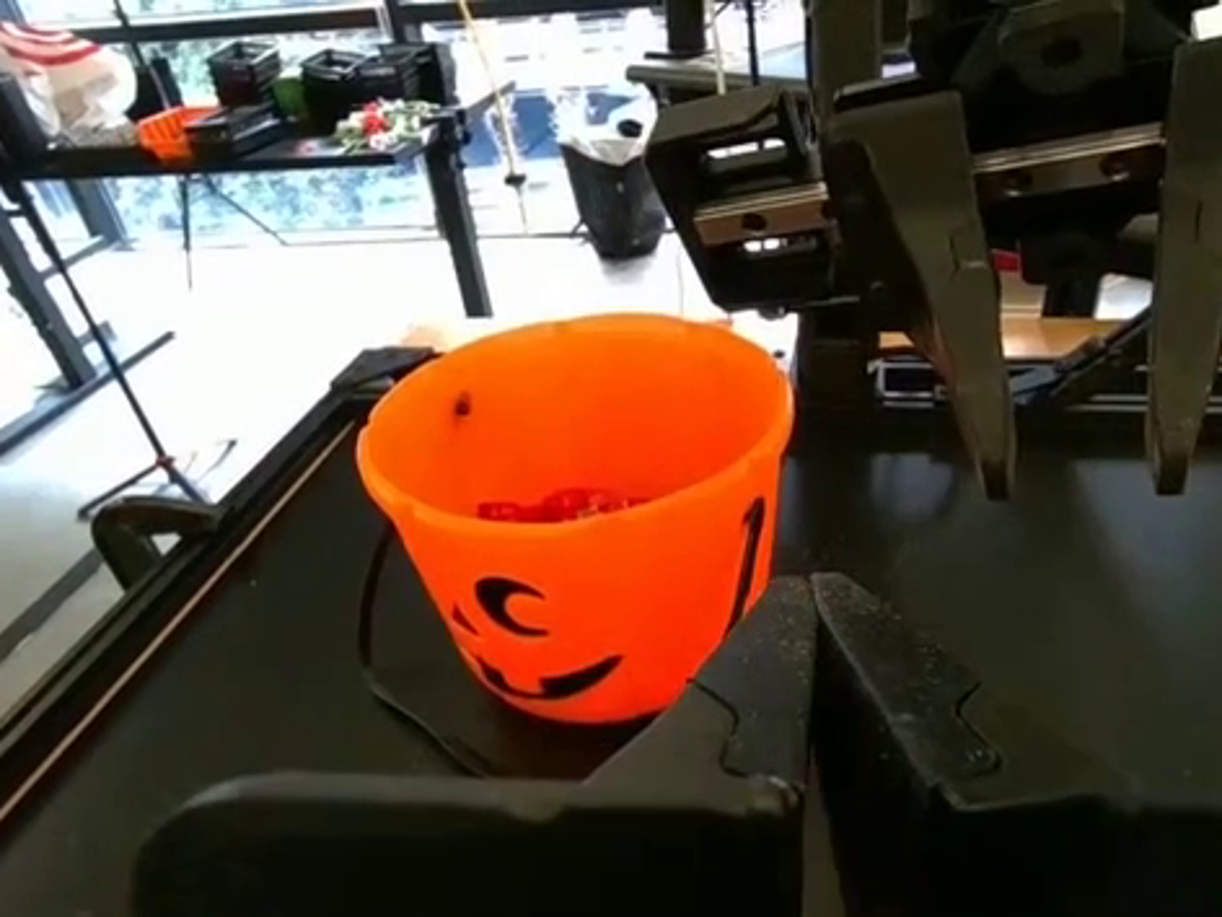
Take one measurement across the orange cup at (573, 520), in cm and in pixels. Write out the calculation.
Real span: about 16.3 cm
Opposite edges: (433, 600), (791, 396)
Span in the image = sqrt((791 - 433)^2 + (600 - 396)^2) = 412 px
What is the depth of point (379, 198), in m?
3.361
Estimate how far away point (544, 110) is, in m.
3.211
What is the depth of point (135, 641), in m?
0.436
